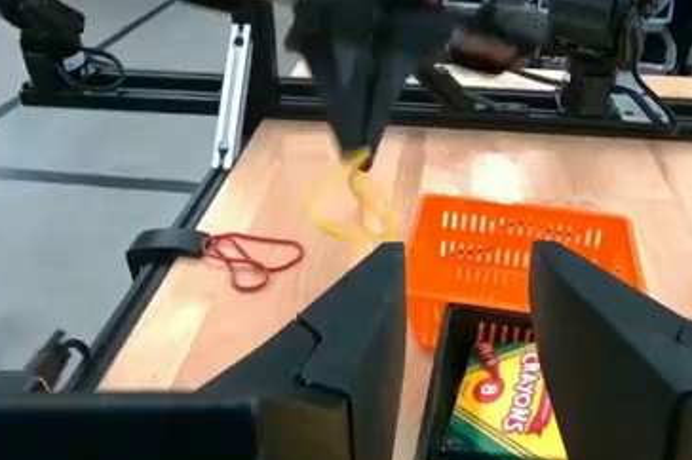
Prompt: How far into the scene is the orange tray at (472, 234), counting from the camera? [inches]
Response: 18.5 inches

Prompt: What two moves in the plane at right angles to the fingers would put the TCP in line with the black tray at (468, 320)? [inches]
Response: 1.0 inches to the right, then 6.4 inches down

Prompt: How far left/right must the TCP travel to sit in line with the orange tray at (472, 234)? [inches]
Response: 1.6 inches to the right

